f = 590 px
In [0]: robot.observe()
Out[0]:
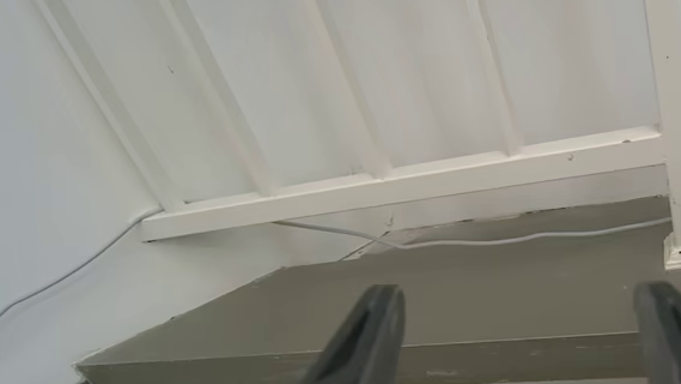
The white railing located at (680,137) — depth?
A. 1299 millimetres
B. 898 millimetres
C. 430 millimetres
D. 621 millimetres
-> D.
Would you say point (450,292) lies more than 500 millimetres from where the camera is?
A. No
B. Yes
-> B.
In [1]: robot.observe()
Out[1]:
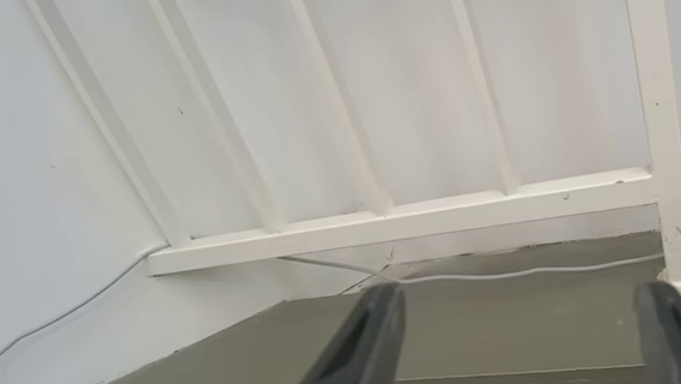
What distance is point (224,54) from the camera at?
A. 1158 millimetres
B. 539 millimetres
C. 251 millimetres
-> A.
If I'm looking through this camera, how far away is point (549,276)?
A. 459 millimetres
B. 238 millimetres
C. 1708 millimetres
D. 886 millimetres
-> D.
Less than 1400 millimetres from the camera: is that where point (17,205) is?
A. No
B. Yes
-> B.
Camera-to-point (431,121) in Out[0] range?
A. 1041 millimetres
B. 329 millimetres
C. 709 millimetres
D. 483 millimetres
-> A.
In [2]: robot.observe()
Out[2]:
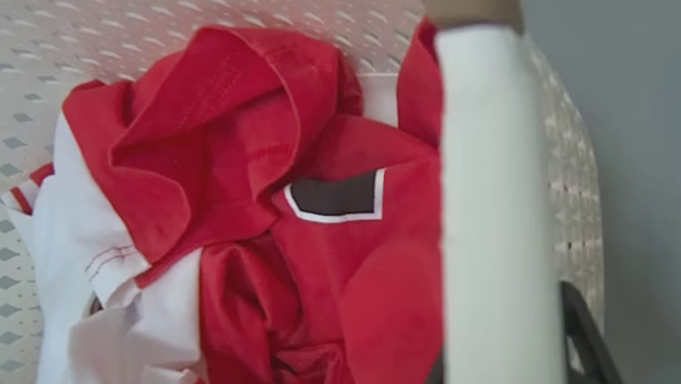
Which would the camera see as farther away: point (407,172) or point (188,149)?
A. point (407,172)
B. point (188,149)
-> B.
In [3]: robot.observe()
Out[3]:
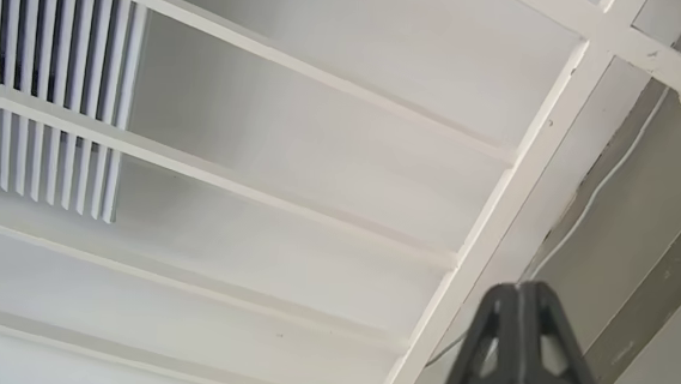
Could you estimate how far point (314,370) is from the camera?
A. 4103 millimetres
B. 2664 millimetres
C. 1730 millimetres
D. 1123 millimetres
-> D.
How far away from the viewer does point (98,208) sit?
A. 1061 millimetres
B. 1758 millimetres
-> A.
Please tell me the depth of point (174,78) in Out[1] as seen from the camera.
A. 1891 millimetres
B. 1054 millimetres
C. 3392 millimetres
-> B.
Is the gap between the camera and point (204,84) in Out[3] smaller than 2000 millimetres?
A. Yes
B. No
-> A.
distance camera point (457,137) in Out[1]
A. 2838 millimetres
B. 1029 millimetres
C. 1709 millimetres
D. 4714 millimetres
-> B.
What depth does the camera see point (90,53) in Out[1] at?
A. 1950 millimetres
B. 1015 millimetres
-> B.
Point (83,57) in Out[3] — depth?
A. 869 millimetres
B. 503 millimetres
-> A.
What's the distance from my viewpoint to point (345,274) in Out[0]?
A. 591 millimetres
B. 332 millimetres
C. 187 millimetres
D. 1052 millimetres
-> D.
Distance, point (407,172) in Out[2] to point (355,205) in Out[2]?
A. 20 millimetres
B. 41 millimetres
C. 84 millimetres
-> A.
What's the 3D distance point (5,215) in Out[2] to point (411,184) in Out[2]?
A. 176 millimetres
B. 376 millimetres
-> A.
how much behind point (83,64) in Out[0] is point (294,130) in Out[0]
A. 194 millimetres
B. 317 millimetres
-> A.
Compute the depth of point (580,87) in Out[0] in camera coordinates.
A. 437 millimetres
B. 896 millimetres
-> B.
